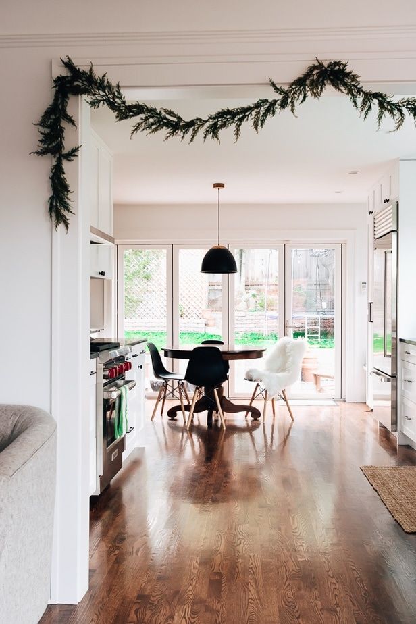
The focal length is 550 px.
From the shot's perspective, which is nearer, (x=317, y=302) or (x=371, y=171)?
(x=371, y=171)

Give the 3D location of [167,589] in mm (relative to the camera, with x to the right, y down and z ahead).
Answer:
(-179, 1216, 2414)

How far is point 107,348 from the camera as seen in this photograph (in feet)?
12.0

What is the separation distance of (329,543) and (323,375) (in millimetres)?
4582

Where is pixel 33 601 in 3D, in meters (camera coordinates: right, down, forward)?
(-0.59, 0.98, 1.87)

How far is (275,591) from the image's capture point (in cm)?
240

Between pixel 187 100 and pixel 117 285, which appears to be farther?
pixel 117 285

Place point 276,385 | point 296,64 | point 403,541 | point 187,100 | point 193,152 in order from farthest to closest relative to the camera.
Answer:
1. point 276,385
2. point 193,152
3. point 187,100
4. point 403,541
5. point 296,64

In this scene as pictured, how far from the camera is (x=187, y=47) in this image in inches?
92.4

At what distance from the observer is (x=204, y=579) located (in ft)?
8.26

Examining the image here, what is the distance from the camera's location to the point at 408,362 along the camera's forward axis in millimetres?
4863

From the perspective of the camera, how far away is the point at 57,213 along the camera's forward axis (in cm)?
235

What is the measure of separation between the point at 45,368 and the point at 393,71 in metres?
1.93

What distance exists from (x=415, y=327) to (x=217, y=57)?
138 inches

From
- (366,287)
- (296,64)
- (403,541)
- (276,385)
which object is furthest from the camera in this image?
(366,287)

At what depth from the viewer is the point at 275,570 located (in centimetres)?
260

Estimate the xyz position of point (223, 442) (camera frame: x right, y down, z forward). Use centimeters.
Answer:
(15, 120, 511)

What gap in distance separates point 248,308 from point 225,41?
5.22 m

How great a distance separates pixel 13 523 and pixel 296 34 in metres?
2.14

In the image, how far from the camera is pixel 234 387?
7359 millimetres

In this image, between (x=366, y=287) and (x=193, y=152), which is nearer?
(x=193, y=152)

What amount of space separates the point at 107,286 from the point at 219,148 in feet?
10.0

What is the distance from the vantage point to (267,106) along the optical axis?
8.00 ft
